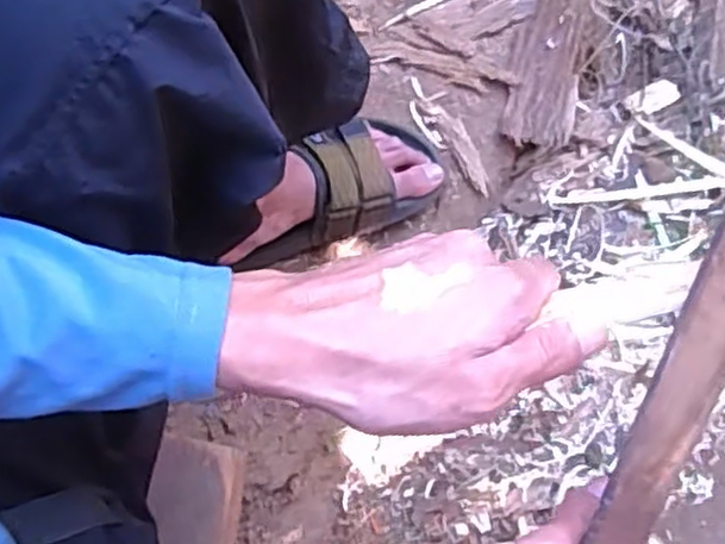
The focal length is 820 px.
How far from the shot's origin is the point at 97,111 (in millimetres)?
301

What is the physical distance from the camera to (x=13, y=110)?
297 millimetres

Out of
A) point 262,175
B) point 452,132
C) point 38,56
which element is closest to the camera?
point 38,56

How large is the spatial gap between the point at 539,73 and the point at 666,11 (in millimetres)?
207

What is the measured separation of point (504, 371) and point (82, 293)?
16.2 centimetres

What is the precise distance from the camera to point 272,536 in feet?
2.522

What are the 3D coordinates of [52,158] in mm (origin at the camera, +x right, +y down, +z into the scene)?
(-117, -43, 307)

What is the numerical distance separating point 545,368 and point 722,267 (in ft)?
0.257

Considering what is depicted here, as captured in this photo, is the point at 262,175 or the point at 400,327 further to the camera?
the point at 262,175

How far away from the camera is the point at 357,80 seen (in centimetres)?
58.0

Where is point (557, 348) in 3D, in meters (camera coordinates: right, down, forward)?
(0.078, 0.030, 0.328)

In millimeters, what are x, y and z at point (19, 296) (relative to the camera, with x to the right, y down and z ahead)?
(-128, 9, 307)

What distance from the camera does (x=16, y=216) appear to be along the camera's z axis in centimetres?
33.2

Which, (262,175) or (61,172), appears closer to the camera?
(61,172)

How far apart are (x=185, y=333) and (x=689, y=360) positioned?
0.200 meters

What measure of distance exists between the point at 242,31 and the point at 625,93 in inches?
25.79

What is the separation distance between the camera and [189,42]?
0.301m

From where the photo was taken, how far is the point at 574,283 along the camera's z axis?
850mm

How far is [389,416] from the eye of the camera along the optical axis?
0.312m

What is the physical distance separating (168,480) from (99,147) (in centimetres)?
37.3

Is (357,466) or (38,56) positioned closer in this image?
(38,56)

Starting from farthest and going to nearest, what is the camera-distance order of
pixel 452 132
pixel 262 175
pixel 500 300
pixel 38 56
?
pixel 452 132, pixel 262 175, pixel 500 300, pixel 38 56

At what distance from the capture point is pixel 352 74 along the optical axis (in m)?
0.569
